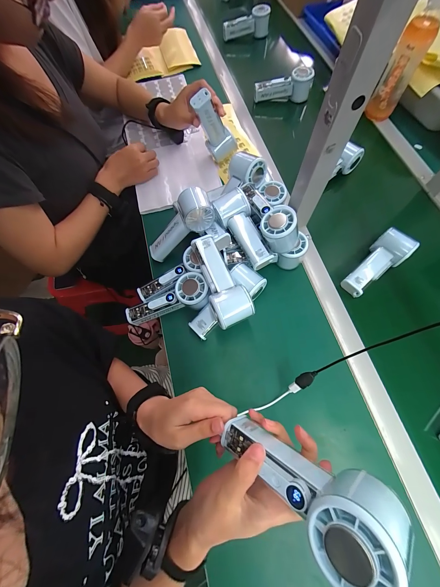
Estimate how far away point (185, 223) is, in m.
0.411
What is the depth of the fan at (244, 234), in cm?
41.4
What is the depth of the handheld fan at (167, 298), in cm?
42.4
